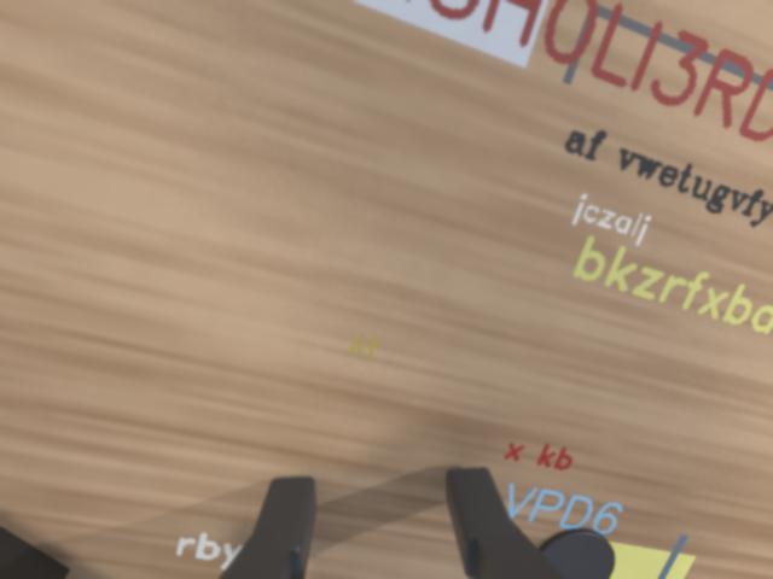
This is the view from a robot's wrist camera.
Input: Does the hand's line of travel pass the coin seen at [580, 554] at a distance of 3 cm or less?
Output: no
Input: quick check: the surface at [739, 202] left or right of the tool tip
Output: My answer: right.
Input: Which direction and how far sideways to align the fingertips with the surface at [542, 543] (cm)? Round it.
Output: Roughly 5 cm to the right for the surface at [542, 543].
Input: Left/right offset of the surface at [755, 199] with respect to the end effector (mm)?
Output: Probably 88 mm to the right.
